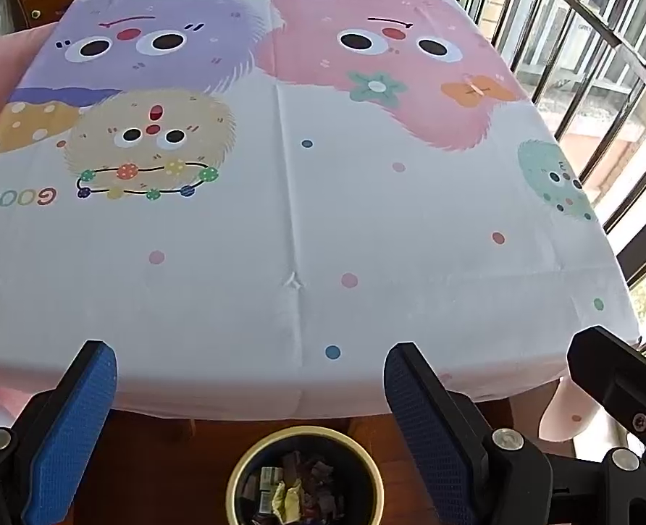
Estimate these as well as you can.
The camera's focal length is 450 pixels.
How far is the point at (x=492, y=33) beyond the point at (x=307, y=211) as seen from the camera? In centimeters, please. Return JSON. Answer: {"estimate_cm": 74.8}
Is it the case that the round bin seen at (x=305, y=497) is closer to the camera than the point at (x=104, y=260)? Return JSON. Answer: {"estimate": false}
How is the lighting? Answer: The scene is brightly lit, with daylight coming in at the upper right.
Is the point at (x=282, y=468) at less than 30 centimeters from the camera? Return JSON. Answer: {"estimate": false}
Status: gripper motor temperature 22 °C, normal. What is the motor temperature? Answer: 22 °C
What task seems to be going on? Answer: Possibly clearing items off a table
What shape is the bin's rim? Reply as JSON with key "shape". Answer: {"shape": "round"}
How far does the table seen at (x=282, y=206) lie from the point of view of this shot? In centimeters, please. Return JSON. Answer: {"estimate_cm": 38.5}
